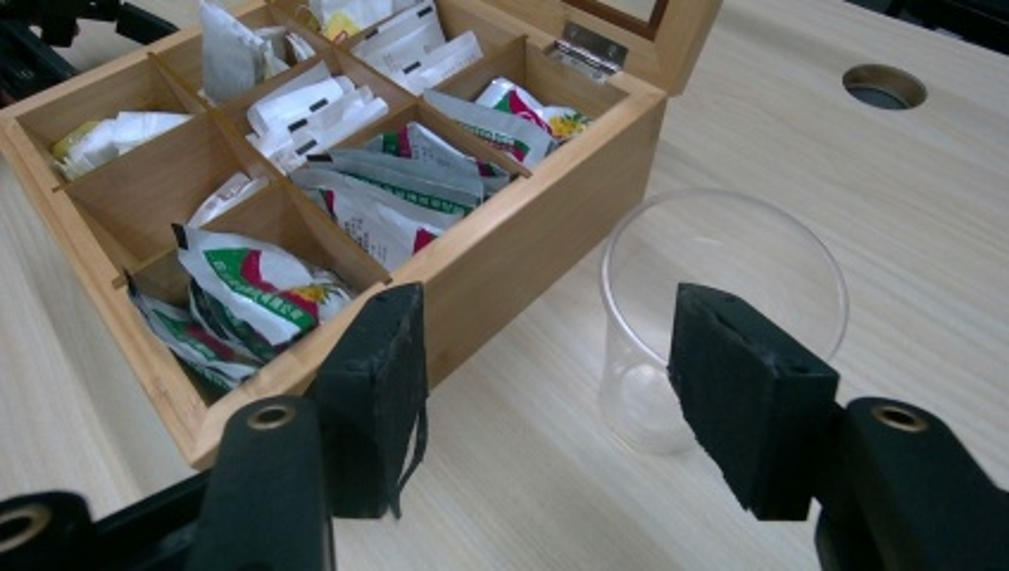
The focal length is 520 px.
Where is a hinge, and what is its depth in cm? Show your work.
Position in the image: (586, 51)
Edge pixels: (581, 70), (599, 34)
Size in the image = sqrt((599 - 581)^2 + (70 - 34)^2) = 40 px
Physical size ≈ 1.9 cm
Distance = focal length * physical size / size in the image = 520 * 1.9 / 40 = 24.7 cm
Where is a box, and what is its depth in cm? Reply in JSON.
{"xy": [489, 267], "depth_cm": 20.5}
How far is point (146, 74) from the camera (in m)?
0.27
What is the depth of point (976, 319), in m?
0.24
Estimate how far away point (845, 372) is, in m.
0.23
